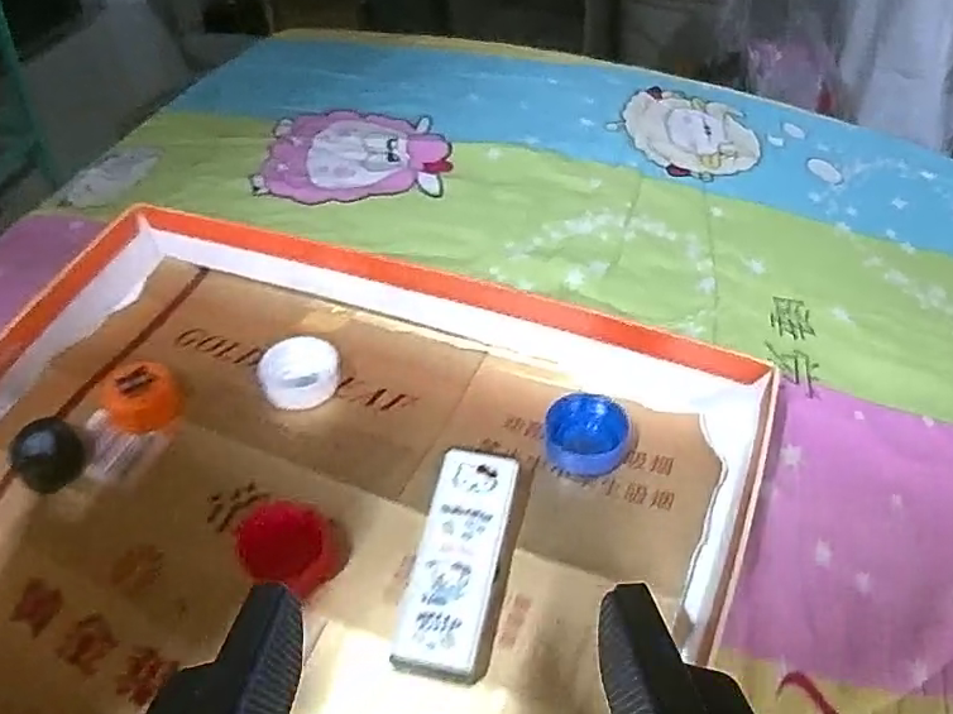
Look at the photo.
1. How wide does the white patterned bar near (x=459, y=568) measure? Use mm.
29 millimeters
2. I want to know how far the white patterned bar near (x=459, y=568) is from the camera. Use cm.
23.7 centimeters
